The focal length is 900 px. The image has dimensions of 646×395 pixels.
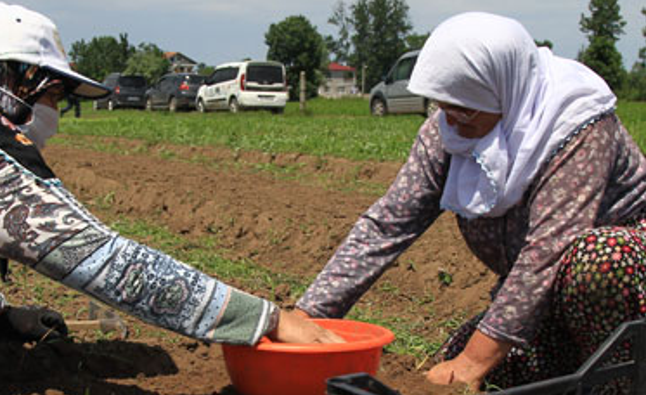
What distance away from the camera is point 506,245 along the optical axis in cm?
281

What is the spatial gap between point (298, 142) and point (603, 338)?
9538 millimetres

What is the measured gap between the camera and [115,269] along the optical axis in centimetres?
218

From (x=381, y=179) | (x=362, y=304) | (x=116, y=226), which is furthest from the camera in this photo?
(x=381, y=179)

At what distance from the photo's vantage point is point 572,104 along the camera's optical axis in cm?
256

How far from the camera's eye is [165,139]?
13.9m

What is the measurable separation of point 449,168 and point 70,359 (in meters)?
1.38

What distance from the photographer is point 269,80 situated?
26011 mm

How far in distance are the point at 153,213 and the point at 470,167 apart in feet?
14.5

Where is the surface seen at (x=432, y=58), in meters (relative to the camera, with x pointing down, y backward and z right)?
(-0.38, -2.50, 0.30)

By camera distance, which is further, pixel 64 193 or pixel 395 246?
pixel 395 246

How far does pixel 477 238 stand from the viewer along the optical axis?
2884 mm

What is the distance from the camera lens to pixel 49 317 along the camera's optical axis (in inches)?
121

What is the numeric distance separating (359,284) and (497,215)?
475 mm

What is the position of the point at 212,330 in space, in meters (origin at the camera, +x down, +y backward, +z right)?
(0.34, -2.26, -0.28)

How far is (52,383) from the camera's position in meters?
2.66

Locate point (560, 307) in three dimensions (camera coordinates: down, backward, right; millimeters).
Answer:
(320, -2623, 688)

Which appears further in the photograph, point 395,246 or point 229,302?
point 395,246

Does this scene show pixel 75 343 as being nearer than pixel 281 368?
No

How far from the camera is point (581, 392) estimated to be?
7.11 ft

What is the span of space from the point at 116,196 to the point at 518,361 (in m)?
4.97

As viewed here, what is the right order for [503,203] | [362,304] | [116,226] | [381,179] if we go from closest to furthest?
[503,203] < [362,304] < [116,226] < [381,179]

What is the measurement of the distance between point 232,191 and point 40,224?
5.37 m
